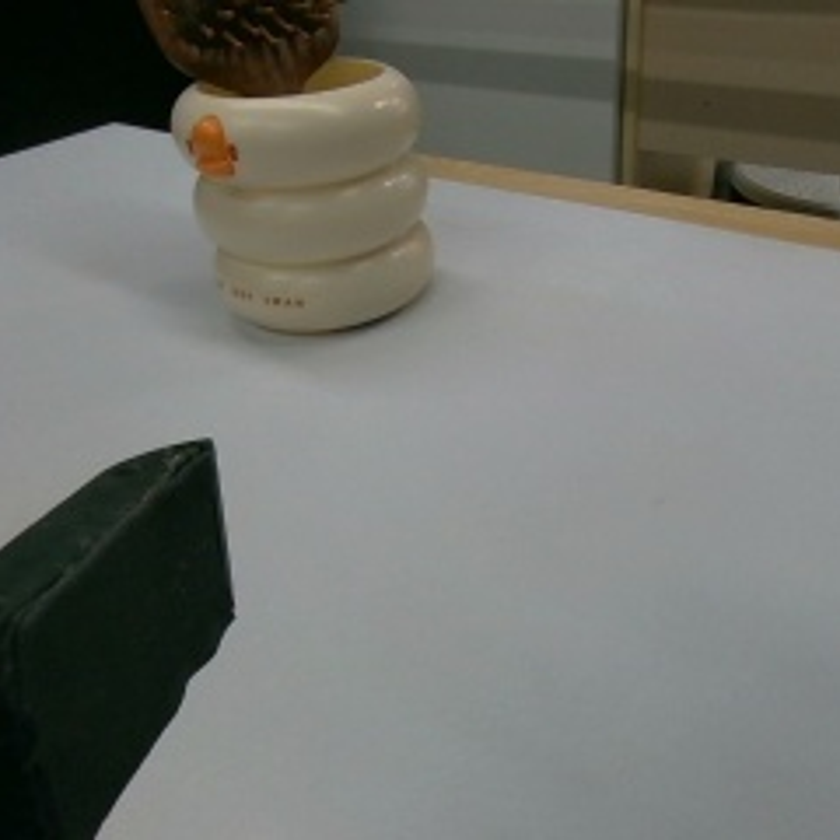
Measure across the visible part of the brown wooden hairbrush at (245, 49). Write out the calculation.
Real span: about 6.9 cm
Edge pixels: (162, 49), (334, 49)
Apparent span = 334 - 162 = 172 px
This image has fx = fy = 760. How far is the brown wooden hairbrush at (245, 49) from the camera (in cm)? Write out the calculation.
Distance from the camera = focal length * real span / apparent span = 760 * 6.9 / 172 = 30.5 cm
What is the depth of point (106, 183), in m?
0.523
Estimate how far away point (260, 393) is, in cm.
30.5
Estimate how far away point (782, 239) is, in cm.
44.9
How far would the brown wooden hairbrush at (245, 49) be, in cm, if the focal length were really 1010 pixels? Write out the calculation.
Distance from the camera = focal length * real span / apparent span = 1010 * 6.9 / 172 = 40.5 cm
